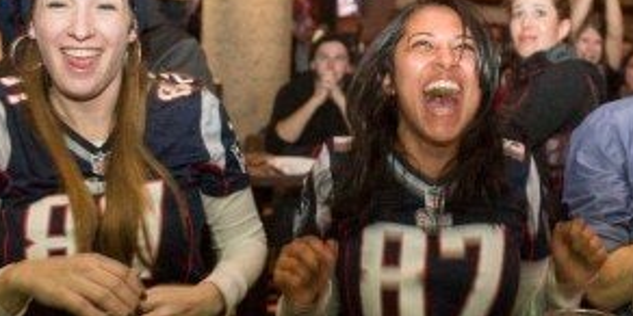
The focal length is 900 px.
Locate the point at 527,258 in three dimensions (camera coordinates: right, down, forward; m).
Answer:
(0.48, 0.23, 2.04)

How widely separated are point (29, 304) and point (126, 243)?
20 centimetres

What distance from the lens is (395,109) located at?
7.03 ft

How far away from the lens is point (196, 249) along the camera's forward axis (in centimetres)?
198

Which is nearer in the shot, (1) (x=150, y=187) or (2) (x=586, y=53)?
(1) (x=150, y=187)

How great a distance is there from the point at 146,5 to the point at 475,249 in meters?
0.90

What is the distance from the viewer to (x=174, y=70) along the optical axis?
9.67ft

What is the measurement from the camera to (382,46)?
2.13 meters

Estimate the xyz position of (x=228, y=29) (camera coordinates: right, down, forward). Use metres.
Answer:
(-0.56, -0.84, 5.93)

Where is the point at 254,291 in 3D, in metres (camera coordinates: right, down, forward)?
(-0.22, 0.49, 3.44)

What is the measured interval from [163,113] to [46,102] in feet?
0.76

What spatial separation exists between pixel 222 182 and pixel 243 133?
405 cm

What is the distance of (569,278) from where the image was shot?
1619 mm

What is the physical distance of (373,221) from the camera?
200 centimetres

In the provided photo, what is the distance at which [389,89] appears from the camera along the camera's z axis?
2135 mm

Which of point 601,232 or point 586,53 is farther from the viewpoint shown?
point 586,53

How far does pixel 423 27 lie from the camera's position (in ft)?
6.69

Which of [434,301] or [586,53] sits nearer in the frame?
[434,301]

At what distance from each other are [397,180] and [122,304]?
0.71 m

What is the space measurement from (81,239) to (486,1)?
9500mm

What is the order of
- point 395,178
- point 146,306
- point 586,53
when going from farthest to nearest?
point 586,53 > point 395,178 > point 146,306

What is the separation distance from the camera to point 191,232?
1968mm

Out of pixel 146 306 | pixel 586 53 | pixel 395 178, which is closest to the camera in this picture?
pixel 146 306
